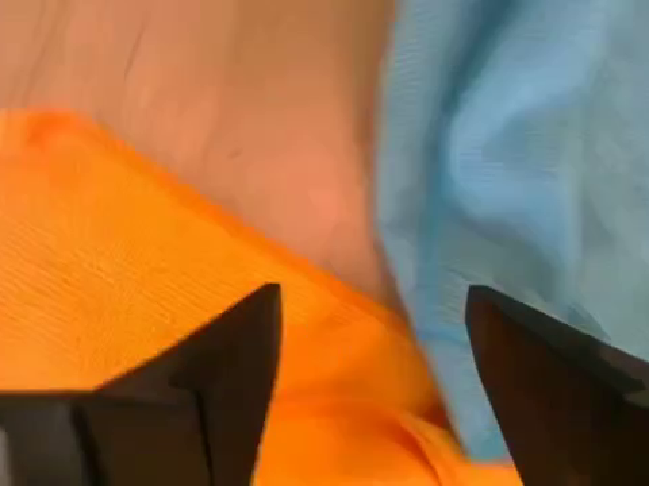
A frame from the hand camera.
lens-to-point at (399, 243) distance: 15.7 cm.
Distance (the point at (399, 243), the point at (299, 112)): 5.7 cm.
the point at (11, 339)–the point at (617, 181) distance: 22.4 cm.
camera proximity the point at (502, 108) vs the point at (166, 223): The point at (166, 223).
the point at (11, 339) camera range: 12.5 cm.
